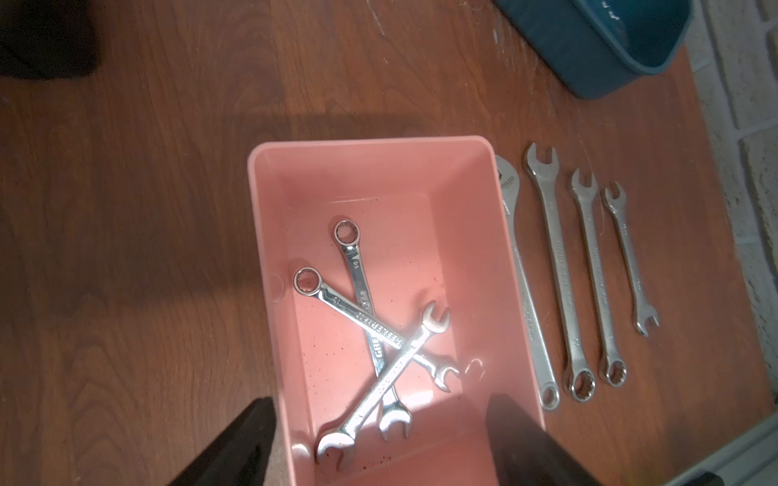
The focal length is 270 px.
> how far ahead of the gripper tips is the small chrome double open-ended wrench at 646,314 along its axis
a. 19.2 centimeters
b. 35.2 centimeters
a
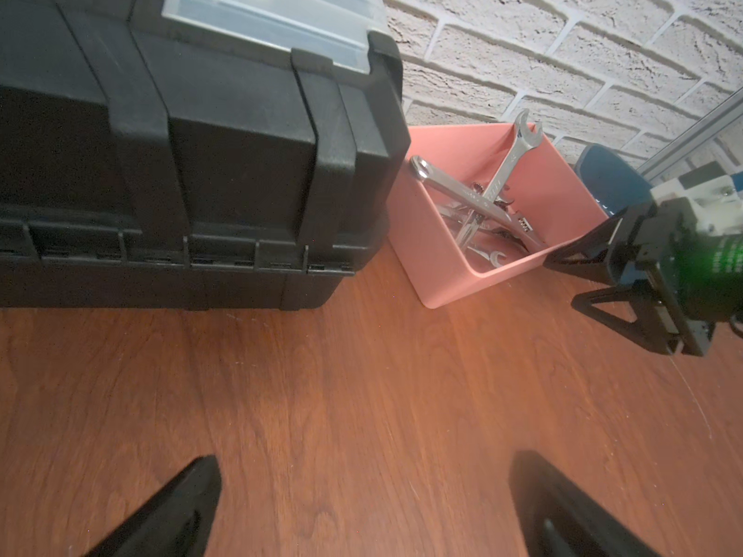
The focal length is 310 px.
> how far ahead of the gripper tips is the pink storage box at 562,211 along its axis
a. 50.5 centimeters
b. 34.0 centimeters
b
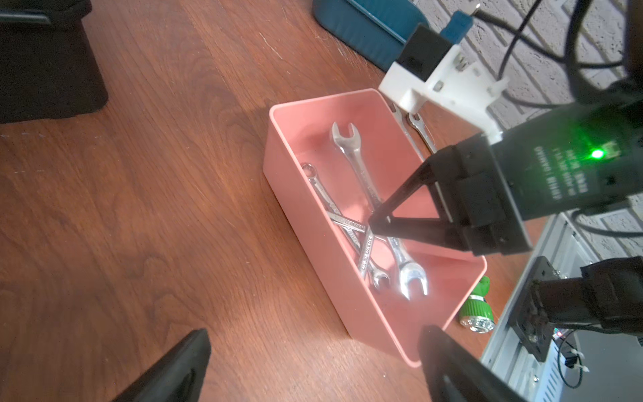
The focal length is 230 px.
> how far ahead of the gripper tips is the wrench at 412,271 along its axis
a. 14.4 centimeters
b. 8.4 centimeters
a
